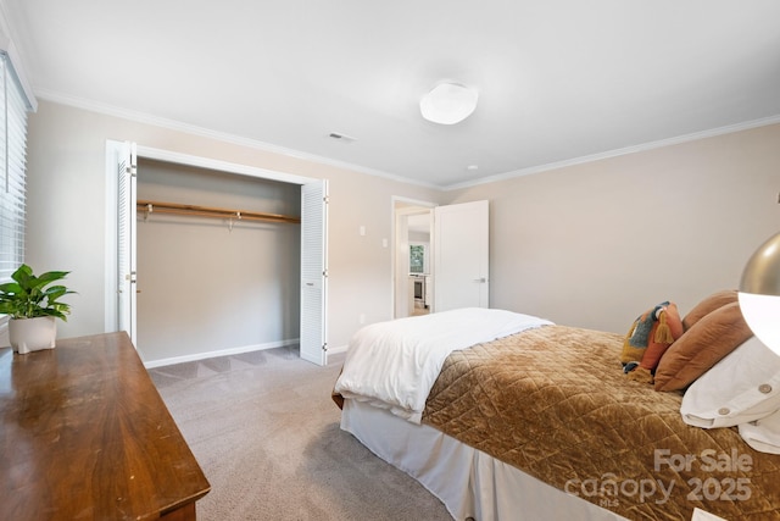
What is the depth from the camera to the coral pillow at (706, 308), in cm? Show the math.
Edges: (682, 322), (736, 291)
Actual size across the line of sight ≈ 29.2 cm
Size in the image = √((736 - 682)² + (322 - 291)²) = 62 px
Focal length ≈ 320 px
Distance from the camera = focal length · actual size / size in the image = 320 · 29.2 / 62 = 150.7 cm
